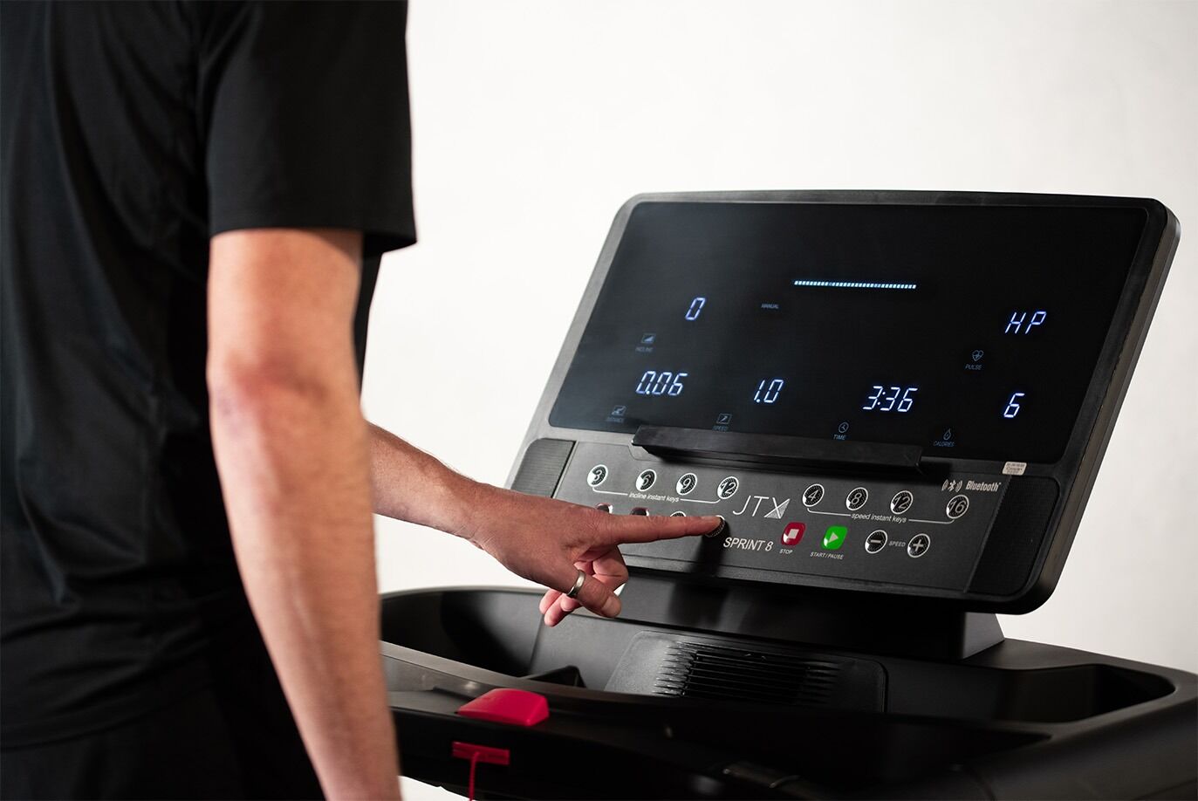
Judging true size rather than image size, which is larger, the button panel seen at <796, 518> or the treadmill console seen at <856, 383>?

treadmill console

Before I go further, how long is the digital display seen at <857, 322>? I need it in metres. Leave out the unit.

0.42

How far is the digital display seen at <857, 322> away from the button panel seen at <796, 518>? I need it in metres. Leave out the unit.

0.17

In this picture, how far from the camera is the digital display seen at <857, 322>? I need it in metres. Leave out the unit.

1.67

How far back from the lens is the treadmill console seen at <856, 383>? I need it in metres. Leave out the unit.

1.64

